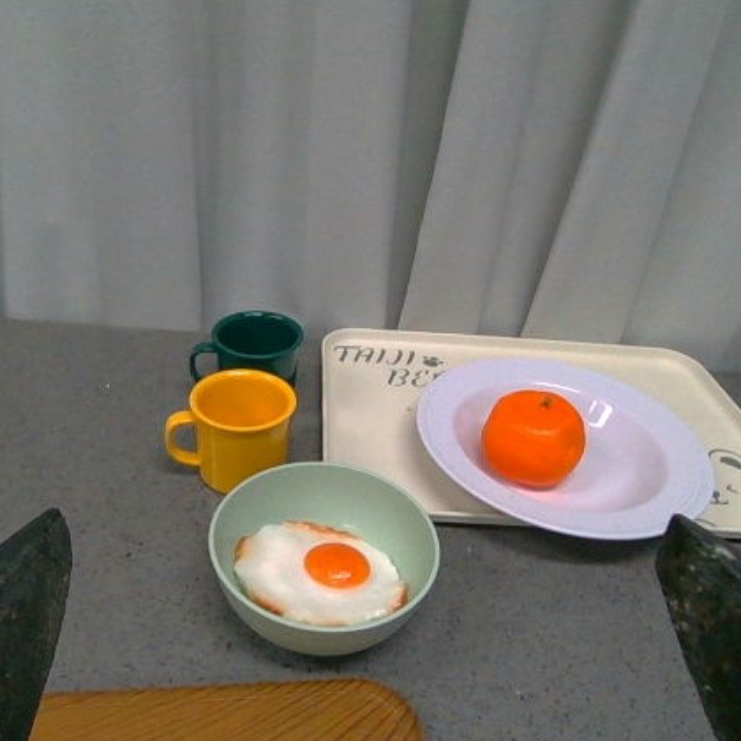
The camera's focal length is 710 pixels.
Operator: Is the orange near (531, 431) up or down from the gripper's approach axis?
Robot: down
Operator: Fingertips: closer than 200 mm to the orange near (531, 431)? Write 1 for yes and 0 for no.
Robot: 0
